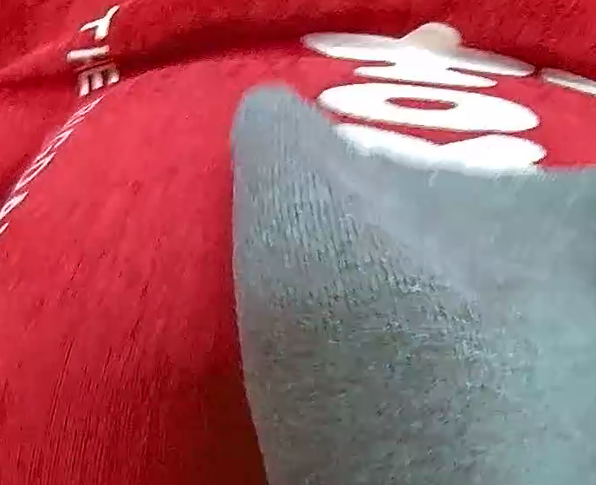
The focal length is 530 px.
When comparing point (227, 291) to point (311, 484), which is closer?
point (311, 484)

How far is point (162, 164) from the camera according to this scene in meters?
0.286

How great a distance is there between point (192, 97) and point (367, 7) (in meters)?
0.131

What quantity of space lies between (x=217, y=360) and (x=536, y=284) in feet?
0.355

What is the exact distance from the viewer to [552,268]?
0.496 feet

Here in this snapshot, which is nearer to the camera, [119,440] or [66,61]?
[119,440]

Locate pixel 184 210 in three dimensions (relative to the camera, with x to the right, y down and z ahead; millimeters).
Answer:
(-53, -17, 249)

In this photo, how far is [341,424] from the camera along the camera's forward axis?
0.092 m

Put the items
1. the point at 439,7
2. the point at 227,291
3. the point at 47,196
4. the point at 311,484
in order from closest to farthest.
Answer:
the point at 311,484, the point at 227,291, the point at 47,196, the point at 439,7

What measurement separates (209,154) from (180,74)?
137 mm

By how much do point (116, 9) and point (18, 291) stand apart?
23.3 cm

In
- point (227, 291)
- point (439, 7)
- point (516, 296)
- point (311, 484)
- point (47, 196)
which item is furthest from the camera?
point (439, 7)

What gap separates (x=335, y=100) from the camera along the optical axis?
1.105 feet

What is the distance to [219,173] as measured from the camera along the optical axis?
0.888ft

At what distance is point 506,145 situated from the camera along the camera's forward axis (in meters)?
0.298

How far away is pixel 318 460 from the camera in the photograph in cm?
8.8

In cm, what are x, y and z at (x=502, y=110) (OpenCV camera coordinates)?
(13.0, -9.5, 33.9)

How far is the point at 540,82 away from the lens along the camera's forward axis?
397 mm

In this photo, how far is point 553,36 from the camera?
348 millimetres

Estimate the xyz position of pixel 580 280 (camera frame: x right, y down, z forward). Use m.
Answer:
(0.085, 0.009, 0.147)

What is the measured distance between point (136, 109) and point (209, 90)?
51 mm

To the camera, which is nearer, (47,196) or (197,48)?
(47,196)

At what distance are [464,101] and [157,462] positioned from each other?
29.4cm
